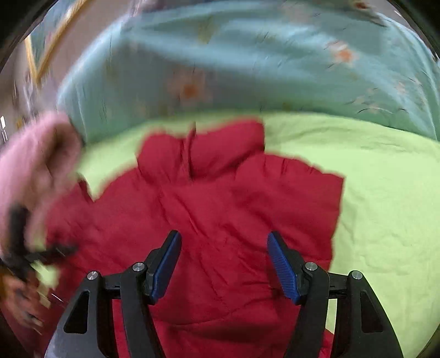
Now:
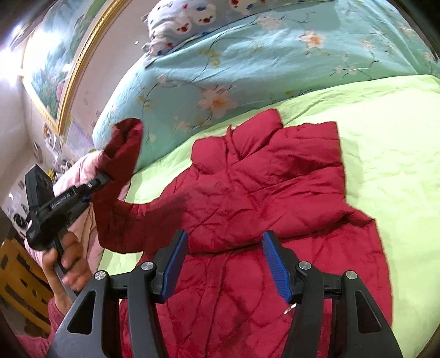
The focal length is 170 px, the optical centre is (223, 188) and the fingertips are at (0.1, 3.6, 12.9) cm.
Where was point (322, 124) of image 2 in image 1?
[324, 176]
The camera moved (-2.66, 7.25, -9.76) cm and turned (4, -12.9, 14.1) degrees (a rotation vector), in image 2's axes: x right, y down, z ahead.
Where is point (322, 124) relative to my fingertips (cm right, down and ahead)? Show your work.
In image 1: (324, 176)
Lens distortion: too large to triangulate
Depth ≈ 24.1 cm
Right of the camera ≈ 17.1 cm
Down from the camera ≈ -10.9 cm
From the fingertips = (right, down, depth) - fingertips = (17.1, -10.9, 24.1) - (0.1, 3.6, 12.9) = (17.0, -14.5, 11.2) cm
Between the fingers? no
